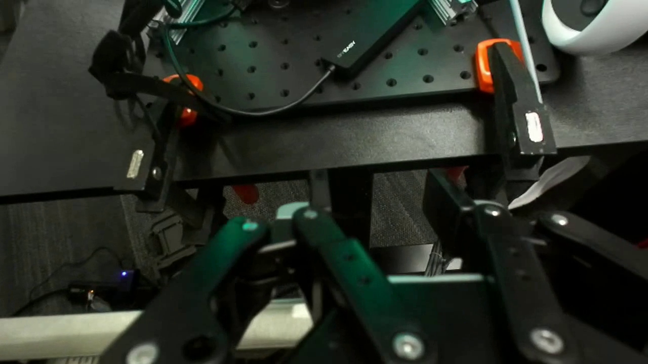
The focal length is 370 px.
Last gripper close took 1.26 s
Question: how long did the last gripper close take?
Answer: The last gripper close took 1.26 s.

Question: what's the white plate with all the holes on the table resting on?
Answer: The plate is black, not white; it's on the table.

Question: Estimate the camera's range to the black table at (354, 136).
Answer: 26.5 cm.

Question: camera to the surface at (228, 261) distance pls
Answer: 10.1 cm.

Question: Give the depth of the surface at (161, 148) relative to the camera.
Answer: 22.5 cm.

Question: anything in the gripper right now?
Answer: No, the gripper doesn't appear to be holding anything.

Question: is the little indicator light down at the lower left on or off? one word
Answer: On

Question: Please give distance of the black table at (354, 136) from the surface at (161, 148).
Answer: 12.7 cm.

